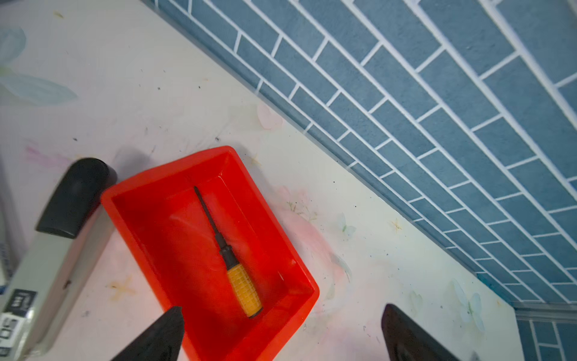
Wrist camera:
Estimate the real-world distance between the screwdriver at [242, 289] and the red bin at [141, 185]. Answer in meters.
approx. 0.146 m
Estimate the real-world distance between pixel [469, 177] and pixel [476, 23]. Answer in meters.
approx. 0.237 m
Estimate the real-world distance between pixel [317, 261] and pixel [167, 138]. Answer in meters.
approx. 0.274 m
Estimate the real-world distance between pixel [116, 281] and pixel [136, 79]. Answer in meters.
approx. 0.254 m
